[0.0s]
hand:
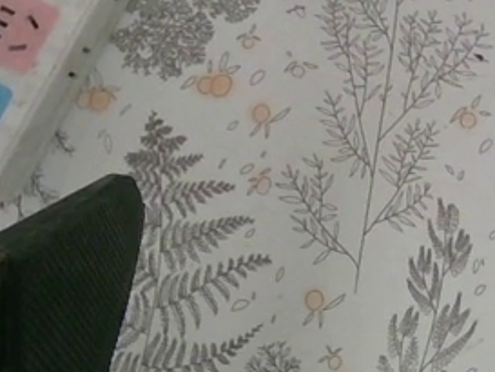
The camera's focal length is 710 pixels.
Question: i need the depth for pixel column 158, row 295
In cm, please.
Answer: 33.8 cm

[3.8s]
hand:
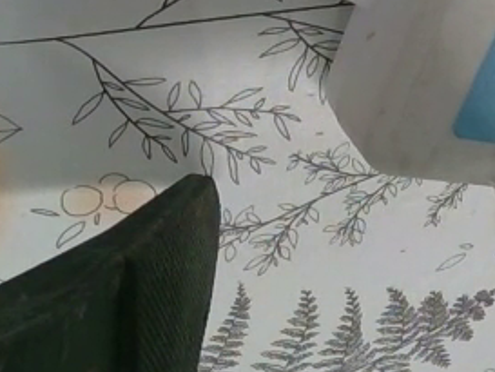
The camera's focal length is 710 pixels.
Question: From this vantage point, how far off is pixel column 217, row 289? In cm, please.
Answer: 18.0 cm

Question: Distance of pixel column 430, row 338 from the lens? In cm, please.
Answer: 21.6 cm

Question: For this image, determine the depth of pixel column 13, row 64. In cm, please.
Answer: 13.4 cm

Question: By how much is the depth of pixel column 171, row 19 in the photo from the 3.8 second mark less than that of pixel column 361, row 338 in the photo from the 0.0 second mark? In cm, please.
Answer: 18.2 cm

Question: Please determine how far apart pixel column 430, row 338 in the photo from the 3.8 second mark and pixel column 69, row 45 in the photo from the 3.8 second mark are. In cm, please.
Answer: 14.0 cm

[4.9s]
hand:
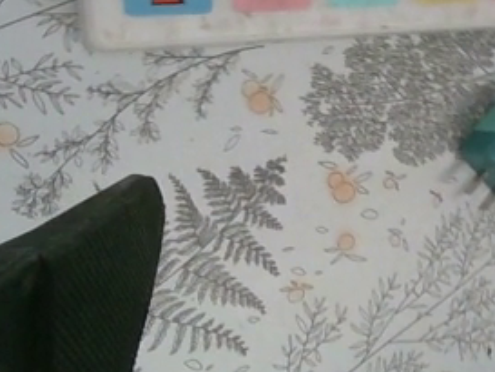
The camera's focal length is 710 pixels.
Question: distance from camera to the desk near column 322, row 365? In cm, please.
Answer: 34.8 cm

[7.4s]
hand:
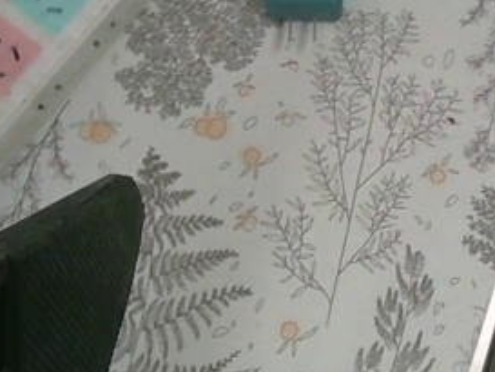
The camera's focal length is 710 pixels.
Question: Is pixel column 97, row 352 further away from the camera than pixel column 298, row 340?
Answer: No

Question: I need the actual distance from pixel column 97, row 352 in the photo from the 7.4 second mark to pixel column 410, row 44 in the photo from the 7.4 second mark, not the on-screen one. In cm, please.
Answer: 28.4 cm

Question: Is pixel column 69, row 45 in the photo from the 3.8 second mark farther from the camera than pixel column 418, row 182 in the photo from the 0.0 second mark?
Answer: No

